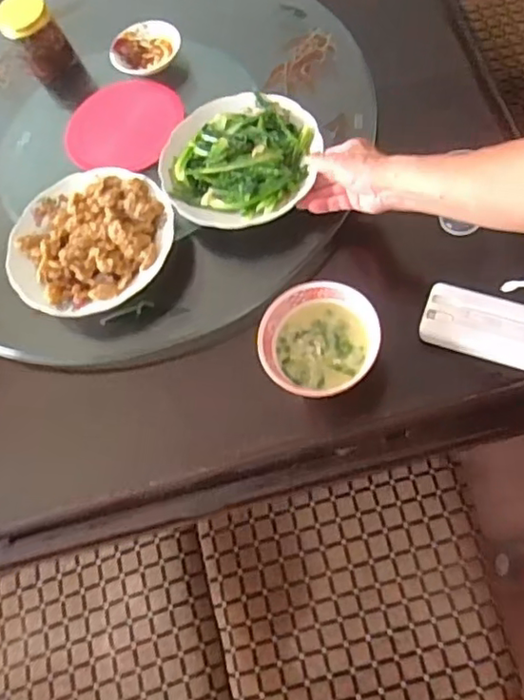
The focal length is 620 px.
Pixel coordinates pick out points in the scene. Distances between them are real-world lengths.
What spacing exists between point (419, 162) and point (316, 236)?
228 millimetres

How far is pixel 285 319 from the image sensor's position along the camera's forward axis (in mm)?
696

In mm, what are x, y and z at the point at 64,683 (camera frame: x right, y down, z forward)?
(-266, 471, 975)

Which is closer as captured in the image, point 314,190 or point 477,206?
point 477,206

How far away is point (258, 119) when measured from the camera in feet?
2.619

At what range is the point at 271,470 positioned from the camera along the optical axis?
717 millimetres

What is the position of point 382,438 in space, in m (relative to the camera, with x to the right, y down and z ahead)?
(0.143, 0.098, 0.692)

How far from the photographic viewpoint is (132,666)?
959mm

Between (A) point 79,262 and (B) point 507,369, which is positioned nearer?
(B) point 507,369

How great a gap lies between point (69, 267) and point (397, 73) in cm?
52.5

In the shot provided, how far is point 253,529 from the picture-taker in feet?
3.223

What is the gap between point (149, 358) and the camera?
0.784 m

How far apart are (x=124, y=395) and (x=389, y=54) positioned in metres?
0.636

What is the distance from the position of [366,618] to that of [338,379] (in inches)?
16.91

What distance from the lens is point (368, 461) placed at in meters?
0.701

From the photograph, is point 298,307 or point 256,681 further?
point 256,681

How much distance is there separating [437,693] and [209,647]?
13.12 inches

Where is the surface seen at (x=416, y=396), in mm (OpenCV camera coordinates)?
(178, 50, 675)

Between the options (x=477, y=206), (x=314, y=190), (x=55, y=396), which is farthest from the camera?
(x=55, y=396)

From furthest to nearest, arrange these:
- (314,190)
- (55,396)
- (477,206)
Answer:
(55,396) → (314,190) → (477,206)

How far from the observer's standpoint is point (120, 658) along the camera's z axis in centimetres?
96.6

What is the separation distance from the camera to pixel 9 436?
2.835ft

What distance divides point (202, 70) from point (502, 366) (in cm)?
69.6
